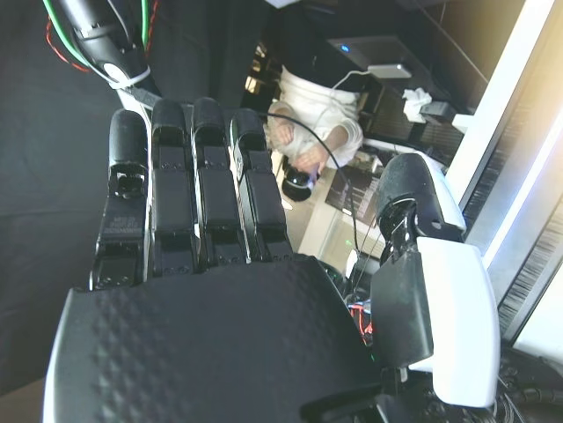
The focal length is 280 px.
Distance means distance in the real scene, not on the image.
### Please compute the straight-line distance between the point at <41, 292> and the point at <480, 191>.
About 93.2 centimetres.

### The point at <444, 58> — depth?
About 86.7 centimetres.

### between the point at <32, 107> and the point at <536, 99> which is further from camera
The point at <32, 107>.

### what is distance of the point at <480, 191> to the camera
About 39.8 centimetres.

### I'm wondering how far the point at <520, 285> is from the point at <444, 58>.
About 83.9 centimetres.

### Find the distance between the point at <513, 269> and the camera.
About 34.8 centimetres.

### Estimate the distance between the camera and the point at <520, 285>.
About 33.9 centimetres.

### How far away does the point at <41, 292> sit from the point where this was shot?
About 65.0 centimetres.

